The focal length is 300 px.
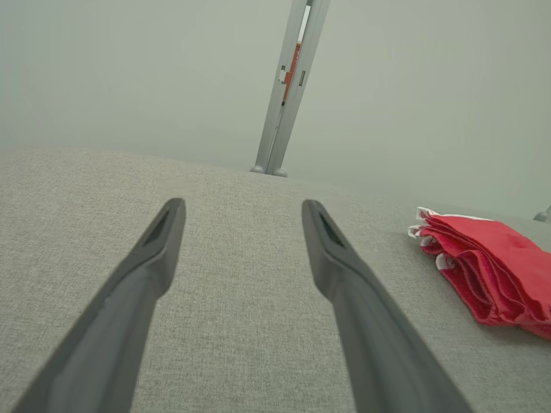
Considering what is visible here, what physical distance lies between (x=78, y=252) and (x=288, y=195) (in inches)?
10.41

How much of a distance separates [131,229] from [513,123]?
1.021 m

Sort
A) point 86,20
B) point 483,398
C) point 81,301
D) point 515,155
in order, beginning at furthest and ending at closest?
point 515,155, point 86,20, point 483,398, point 81,301

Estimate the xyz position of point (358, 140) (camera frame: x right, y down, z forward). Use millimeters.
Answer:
(219, -177, 808)

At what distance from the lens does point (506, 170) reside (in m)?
0.949

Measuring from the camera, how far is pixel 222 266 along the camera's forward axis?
26.0 centimetres

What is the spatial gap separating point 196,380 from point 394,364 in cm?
16.1

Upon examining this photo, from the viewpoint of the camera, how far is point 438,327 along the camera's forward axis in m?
0.272

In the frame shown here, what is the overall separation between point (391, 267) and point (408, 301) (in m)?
0.044

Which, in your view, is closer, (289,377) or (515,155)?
(289,377)

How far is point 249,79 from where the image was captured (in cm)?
67.4

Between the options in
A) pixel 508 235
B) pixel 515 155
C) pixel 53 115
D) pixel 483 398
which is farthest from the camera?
pixel 515 155

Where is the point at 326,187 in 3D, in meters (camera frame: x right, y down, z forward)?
(0.079, -0.030, 0.473)

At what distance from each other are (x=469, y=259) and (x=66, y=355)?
0.339 meters

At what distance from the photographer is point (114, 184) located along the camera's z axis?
0.327m

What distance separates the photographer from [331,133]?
0.785 meters

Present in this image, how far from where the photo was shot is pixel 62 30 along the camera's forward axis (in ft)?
1.788

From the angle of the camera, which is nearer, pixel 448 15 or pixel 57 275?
pixel 57 275

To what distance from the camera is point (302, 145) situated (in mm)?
792

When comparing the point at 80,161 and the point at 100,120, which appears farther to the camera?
the point at 100,120

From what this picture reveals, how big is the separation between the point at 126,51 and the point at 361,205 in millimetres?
586

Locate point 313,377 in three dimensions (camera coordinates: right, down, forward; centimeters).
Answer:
(2.5, 11.5, 20.5)

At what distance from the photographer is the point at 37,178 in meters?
0.304
